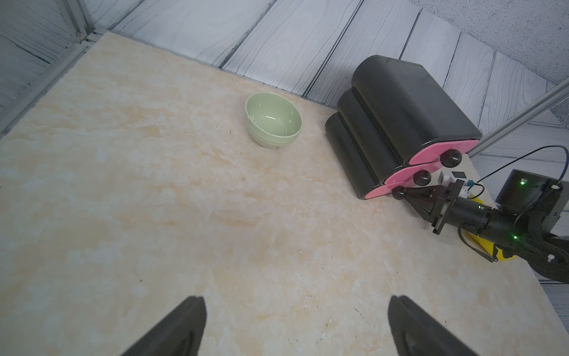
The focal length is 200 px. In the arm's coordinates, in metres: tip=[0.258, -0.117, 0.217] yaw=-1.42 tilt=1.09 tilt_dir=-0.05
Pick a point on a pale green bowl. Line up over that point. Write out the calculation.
Pale green bowl: at (273, 115)
Where the gripper would land: (233, 316)
Gap right in the image ≈ 0.026 m
Gap up in the image ≈ 0.331 m
Image right, in the arm's axes = (cos(yaw), sin(yaw)) = (cos(-1.42), sin(-1.42)) = (0.150, -0.989)
Image up, in the arm's axes = (-sin(yaw), cos(yaw)) = (0.989, 0.150)
Move = gap right × image right + gap up × image up = 0.026 × (0.150, -0.989) + 0.331 × (0.989, 0.150) = (0.331, 0.024) m
Target = tip + move = (0.258, -0.117) + (0.331, 0.024) = (0.589, -0.093) m
Length of the move = √(0.331² + 0.024²) = 0.332 m
Lined up before the move (within 0.02 m)? 0.332 ≥ 0.02, so no
